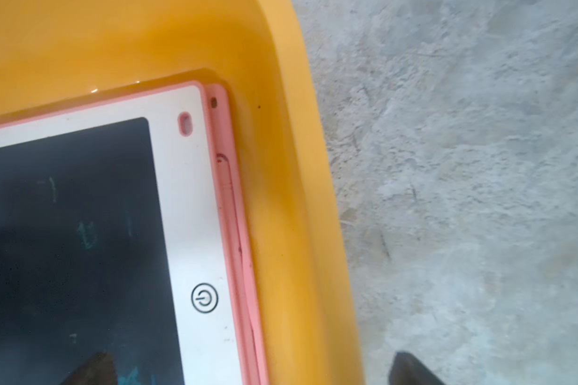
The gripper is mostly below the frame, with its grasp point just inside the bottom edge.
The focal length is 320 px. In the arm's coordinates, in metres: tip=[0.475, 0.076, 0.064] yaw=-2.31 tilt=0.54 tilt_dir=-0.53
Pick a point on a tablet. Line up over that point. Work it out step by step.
Tablet: pixel (54, 234)
Going straight down, the gripper lands at: (274, 314)
Gap right in the picture ≈ -0.096 m
Gap up in the picture ≈ 0.034 m
Picture right, in the arm's axes = (cos(yaw), sin(yaw)) = (cos(-2.31), sin(-2.31)) = (-0.674, -0.739)
Picture up, in the arm's axes = (-sin(yaw), cos(yaw)) = (0.739, -0.674)
Move = gap right · picture right + gap up · picture up = -0.096 · (-0.674, -0.739) + 0.034 · (0.739, -0.674) = (0.090, 0.048) m
New position = tip + move = (0.475, 0.076) + (0.090, 0.048) = (0.565, 0.124) m
Distance to move = √(0.090² + 0.048²) = 0.102 m
Lined up to begin with (within 0.02 m)? 0.102 ≥ 0.02, so no
